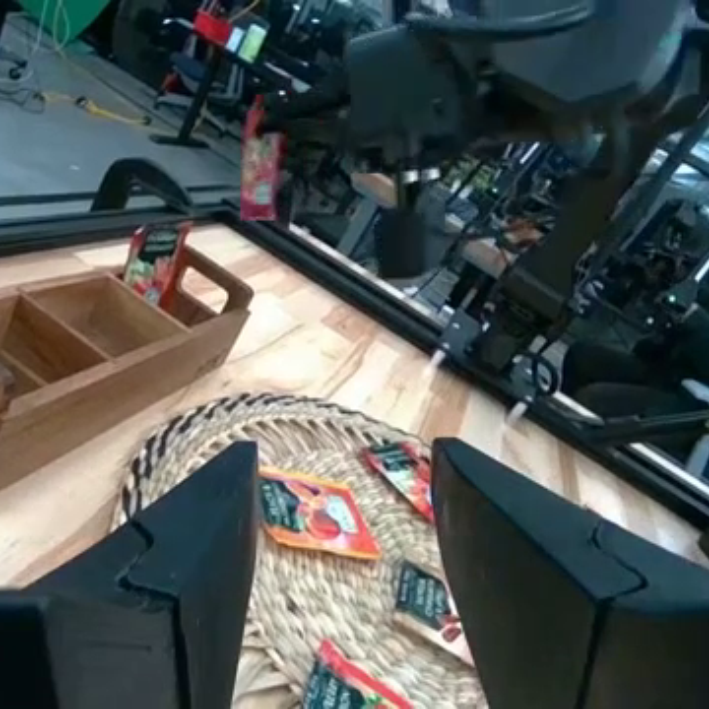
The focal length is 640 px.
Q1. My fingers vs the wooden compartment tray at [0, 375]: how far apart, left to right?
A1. Left 5.0 inches.

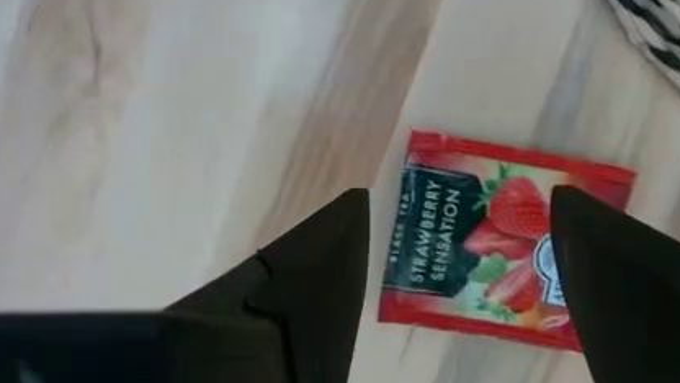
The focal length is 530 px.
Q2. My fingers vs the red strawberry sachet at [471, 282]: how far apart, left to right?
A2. Right 0.3 inches.

